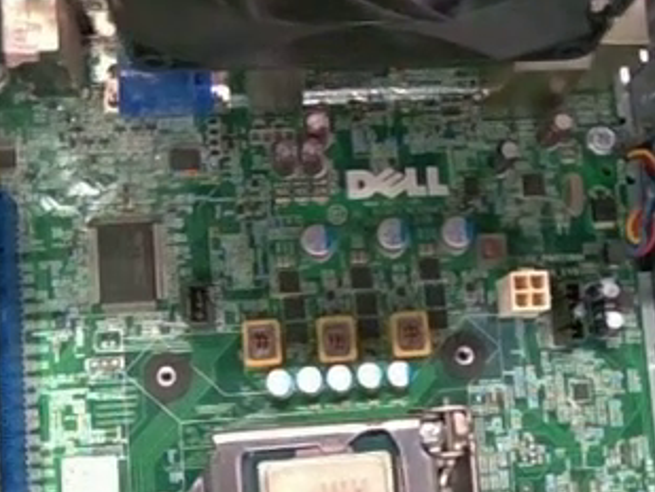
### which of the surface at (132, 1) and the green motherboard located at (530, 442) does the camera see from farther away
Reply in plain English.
That's the green motherboard located at (530, 442).

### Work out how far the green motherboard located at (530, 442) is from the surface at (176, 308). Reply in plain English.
It's about 9.7 cm.

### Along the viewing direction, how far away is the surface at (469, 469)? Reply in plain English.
The surface at (469, 469) sits about 20.7 cm away.

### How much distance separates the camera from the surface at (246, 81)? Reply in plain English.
Around 20.4 cm.

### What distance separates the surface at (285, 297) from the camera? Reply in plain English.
Roughly 21.5 cm from the viewpoint.

